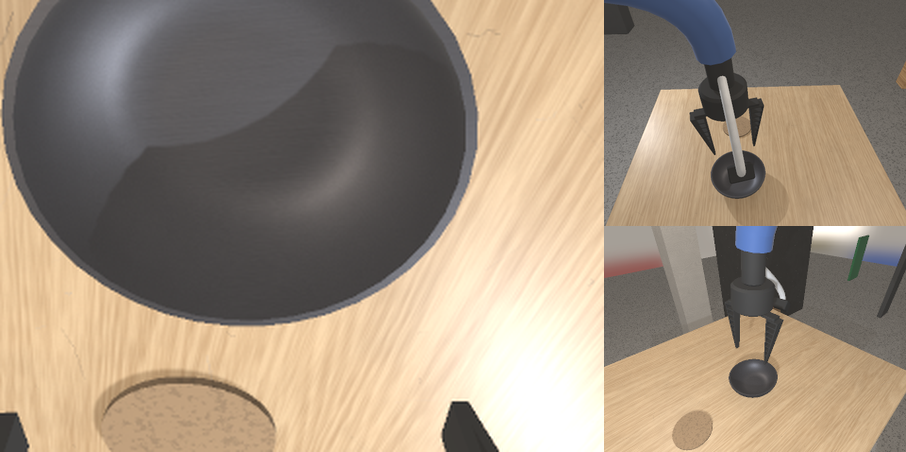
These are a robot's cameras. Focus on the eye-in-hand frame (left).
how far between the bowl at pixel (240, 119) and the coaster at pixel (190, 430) 17.1 cm.
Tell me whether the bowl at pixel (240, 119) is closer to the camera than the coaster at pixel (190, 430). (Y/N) Y.
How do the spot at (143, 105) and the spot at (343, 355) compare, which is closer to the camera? The spot at (143, 105).
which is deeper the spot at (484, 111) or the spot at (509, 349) The spot at (509, 349).
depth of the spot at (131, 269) 21.2 cm.
